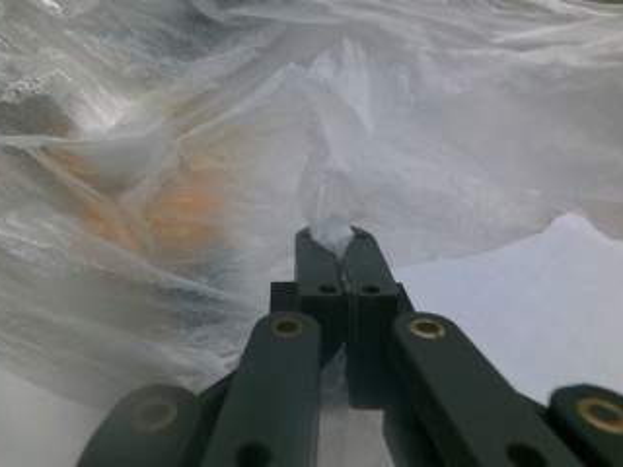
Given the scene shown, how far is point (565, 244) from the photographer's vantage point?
335 mm

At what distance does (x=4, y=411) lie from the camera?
0.751ft

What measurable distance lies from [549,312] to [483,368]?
263 millimetres

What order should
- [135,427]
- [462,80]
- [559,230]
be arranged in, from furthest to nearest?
[559,230], [462,80], [135,427]

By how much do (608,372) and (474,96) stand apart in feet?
0.622

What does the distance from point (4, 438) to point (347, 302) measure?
0.779 ft

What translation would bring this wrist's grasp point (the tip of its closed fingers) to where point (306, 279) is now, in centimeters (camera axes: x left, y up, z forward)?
(0.5, -0.1, -2.1)

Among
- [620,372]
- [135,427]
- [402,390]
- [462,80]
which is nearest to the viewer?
[135,427]

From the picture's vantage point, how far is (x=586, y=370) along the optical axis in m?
0.257

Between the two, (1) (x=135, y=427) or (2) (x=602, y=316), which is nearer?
(1) (x=135, y=427)

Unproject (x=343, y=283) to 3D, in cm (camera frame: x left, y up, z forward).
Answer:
(-0.7, -1.1, 9.2)

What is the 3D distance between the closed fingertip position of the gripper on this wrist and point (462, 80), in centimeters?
12.2

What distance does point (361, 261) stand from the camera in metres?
0.098

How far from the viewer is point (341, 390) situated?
0.086m

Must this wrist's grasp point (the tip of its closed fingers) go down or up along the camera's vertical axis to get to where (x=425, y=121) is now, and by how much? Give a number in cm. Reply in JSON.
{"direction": "up", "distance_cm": 5.8}

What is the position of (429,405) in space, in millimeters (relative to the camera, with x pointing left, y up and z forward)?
(-16, -24, 59)

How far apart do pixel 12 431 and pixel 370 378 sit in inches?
9.31

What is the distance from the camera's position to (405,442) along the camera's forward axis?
0.070 metres

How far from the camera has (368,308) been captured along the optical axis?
84 mm

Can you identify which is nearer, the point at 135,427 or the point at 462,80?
the point at 135,427

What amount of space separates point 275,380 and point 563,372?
10.09 inches

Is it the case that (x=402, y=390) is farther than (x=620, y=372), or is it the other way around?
(x=620, y=372)

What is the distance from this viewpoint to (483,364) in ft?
0.211

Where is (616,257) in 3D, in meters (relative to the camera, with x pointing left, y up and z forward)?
(-0.228, -0.018, 0.325)

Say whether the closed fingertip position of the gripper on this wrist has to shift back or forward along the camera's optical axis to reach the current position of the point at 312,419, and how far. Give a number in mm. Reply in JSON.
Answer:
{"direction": "back", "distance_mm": 59}

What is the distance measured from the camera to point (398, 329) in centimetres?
7.3

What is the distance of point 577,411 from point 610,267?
319mm
